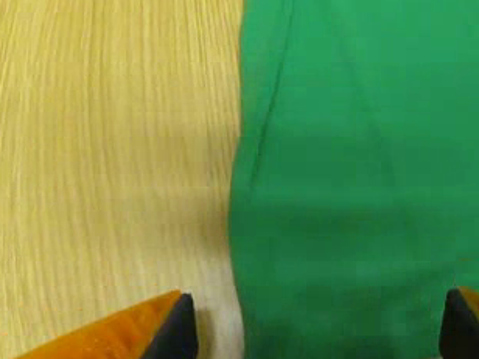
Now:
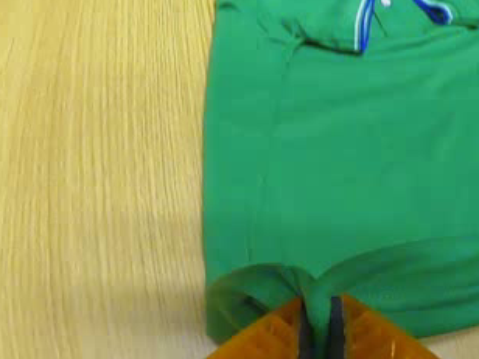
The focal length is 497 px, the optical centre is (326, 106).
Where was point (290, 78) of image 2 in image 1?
out of view
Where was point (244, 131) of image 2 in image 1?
out of view
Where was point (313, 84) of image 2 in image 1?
out of view
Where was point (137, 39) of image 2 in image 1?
out of view
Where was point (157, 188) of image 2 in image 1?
out of view
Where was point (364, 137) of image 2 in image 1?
out of view
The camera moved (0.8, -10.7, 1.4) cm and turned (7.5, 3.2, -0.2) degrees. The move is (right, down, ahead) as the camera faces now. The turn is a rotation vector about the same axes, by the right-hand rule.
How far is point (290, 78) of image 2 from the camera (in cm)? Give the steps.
Match in image 1: out of view, so can't triangulate
Depth by eye ≈ 32.4 cm
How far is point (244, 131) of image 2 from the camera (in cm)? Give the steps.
Match in image 1: out of view, so can't triangulate
Depth by eye ≈ 29.0 cm
